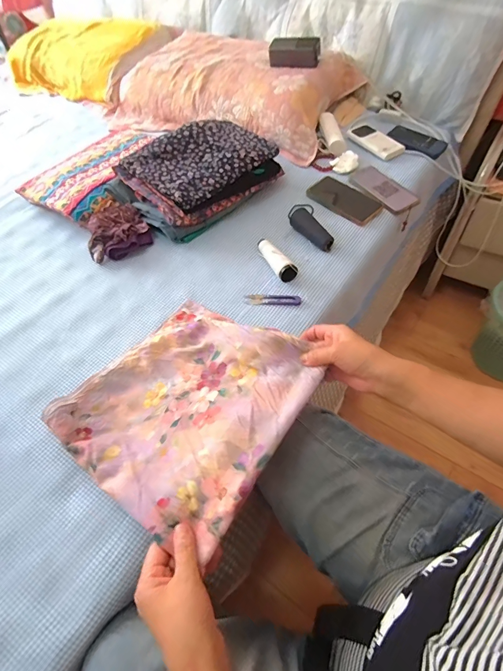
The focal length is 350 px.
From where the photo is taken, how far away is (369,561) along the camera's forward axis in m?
0.423

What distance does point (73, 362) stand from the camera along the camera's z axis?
0.564 m

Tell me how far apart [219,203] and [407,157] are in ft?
1.627

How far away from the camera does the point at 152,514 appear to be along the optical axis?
1.237 ft

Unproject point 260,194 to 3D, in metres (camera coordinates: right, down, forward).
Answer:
(0.022, -0.324, 0.803)

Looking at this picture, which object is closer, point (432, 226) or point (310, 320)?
point (310, 320)

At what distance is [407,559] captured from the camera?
406 mm

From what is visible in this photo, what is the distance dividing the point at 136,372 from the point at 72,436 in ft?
0.403

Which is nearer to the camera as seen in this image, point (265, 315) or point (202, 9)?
point (265, 315)

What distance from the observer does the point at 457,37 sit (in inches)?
33.44

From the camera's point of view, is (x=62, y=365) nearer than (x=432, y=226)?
Yes

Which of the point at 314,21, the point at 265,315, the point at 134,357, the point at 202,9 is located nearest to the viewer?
the point at 134,357

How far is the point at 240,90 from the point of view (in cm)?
89.8

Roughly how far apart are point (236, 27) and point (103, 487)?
54.28 inches

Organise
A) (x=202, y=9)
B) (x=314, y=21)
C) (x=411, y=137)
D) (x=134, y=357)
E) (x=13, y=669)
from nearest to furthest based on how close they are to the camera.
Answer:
(x=13, y=669) → (x=134, y=357) → (x=411, y=137) → (x=314, y=21) → (x=202, y=9)

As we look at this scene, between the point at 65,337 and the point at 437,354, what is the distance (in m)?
1.045

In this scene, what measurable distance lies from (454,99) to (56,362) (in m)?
1.142

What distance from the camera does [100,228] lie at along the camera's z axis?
0.717 meters

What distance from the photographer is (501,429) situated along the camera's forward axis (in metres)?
0.389

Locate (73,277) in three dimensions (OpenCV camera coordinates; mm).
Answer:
(-349, -114, 682)

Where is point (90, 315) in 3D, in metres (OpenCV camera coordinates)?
(-0.286, -0.035, 0.617)

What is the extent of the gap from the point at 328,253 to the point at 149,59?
2.728ft

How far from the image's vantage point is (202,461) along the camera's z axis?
0.404 m
